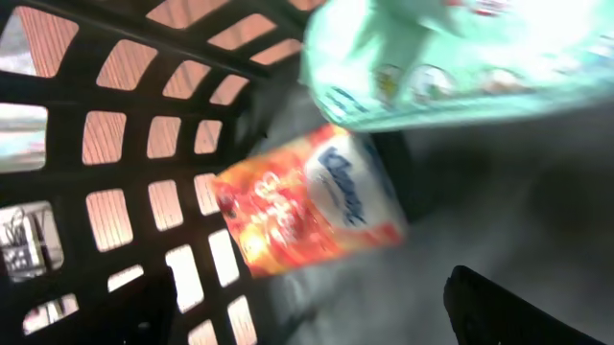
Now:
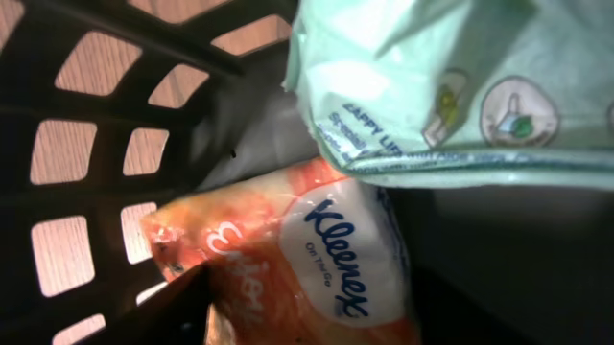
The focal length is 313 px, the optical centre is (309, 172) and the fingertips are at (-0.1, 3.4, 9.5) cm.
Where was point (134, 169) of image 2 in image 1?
[201, 149]
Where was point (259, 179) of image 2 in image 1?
[288, 142]
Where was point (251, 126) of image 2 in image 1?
[277, 113]
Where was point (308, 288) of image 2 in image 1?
[324, 210]
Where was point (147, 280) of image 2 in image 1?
[213, 226]
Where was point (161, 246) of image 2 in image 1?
[223, 198]
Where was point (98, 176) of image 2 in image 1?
[180, 154]
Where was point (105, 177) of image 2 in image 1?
[184, 155]
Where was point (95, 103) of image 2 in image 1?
[181, 104]
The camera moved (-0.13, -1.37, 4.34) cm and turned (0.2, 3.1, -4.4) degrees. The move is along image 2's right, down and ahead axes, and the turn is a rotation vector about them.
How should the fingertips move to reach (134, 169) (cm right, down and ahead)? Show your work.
In image 1: (201, 149)
Lens distortion: small
Without the rotation = (201, 149) rotated by (-0.2, -3.1, 4.4) degrees = (184, 141)
Shift in x = 184 − 134 = 50 px
Pixels from centre = 184 − 309 = -125 px
Depth = (focal length × move right − pixels from centre × move ahead) ÷ shift = (313 × (-0.13) − (-125) × 4.34) ÷ 50 = (-40.69 − (-542.5)) ÷ 50 = 501.81 ÷ 50 = 10.0 cm
Right of the camera = (x − centre x) × depth ÷ focal length = (134 − 309) × 10.0 ÷ 313 = -5.6 cm
Down from the camera = (y − centre y) × depth ÷ focal length = (169 − 172) × 10.0 ÷ 313 = -0.1 cm
From the fingertips = (right, down, depth) − fingertips = (-5.6, -0.1, 10.0) − (-0.1, 3.4, 9.5) = (-5.5, -3.5, 0.5) cm
Between the fingers? no
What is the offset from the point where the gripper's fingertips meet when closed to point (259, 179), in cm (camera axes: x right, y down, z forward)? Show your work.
In image 1: (288, 142)
Lens distortion: small
Without the rotation = (288, 142) rotated by (-0.2, -3.1, 4.4) degrees = (273, 141)
Shift in y = 141 − 179 = -38 px
Pixels from centre = 141 − 172 = -31 px
Depth = (focal length × move down − pixels from centre × move ahead) ÷ shift = (313 × (-1.37) − (-31) × 4.34) ÷ (-38) = (-428.81 − (-134.54)) ÷ (-38) = -294.27 ÷ (-38) = 7.7 cm
Right of the camera = (x − centre x) × depth ÷ focal length = (259 − 309) × 7.7 ÷ 313 = -1.2 cm
Down from the camera = (y − centre y) × depth ÷ focal length = (179 − 172) × 7.7 ÷ 313 = 0.2 cm
From the fingertips = (right, down, depth) − fingertips = (-1.2, 0.2, 7.7) − (-0.1, 3.4, 9.5) = (-1.1, -3.2, -1.8) cm
Between the fingers? no
